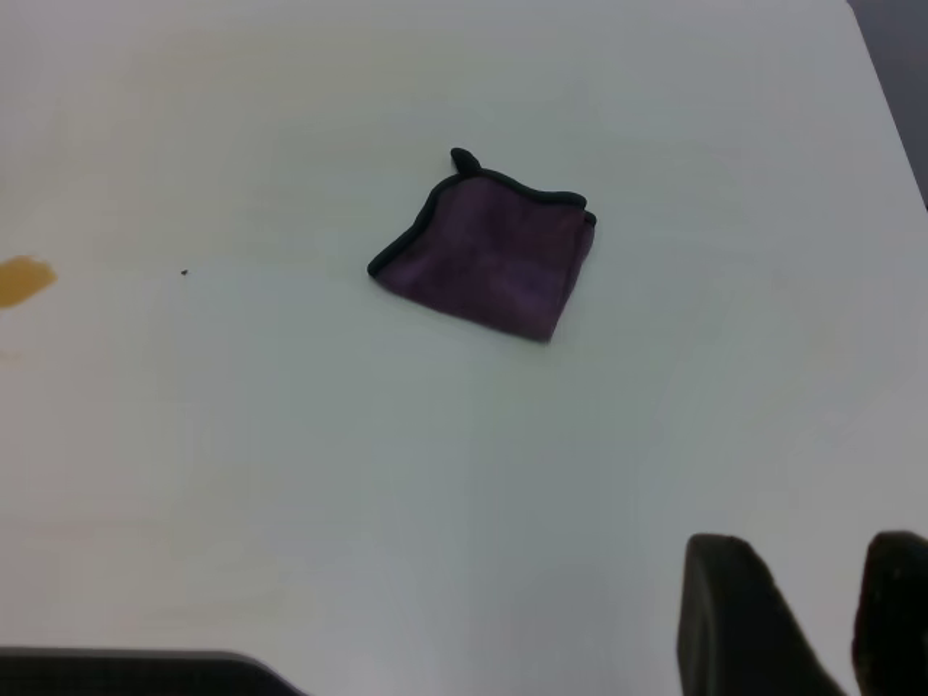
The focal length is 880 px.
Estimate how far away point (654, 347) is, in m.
0.567
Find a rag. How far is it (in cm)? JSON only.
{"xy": [492, 263], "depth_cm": 58.0}
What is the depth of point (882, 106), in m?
0.696
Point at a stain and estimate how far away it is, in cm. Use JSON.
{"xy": [23, 277], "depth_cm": 57.7}
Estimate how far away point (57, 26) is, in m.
0.708
